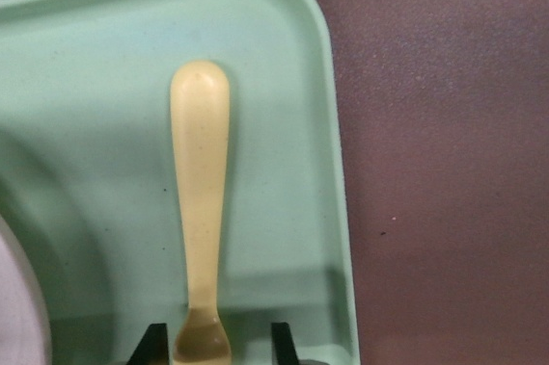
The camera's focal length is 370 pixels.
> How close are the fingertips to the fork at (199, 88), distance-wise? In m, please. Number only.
0.106
